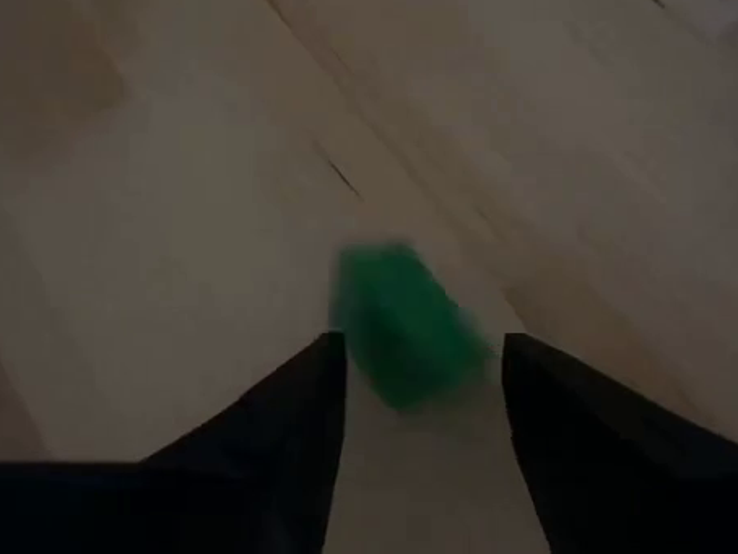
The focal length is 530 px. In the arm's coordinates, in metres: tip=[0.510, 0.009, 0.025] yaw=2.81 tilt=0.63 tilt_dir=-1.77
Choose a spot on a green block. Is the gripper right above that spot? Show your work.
Green block: at (389, 296)
Where the gripper would land: (433, 365)
Error right in the image: about -0.009 m
Error up in the image: about 0.015 m
Image right, in the arm's axes = (cos(yaw), sin(yaw)) = (cos(2.81), sin(2.81)) = (-0.946, 0.326)
Image up, in the arm's axes = (-sin(yaw), cos(yaw)) = (-0.326, -0.946)
Move = error right * image right + error up * image up = -0.009 * (-0.946, 0.326) + 0.015 * (-0.326, -0.946) = (0.004, -0.017) m
New position = tip + move = (0.510, 0.009) + (0.004, -0.017) = (0.514, -0.008) m
Length of the move = sqrt(0.004^2 + (-0.017)^2) = 0.017 m
Lined up (within 0.02 m)? 0.017 < 0.02, so yes
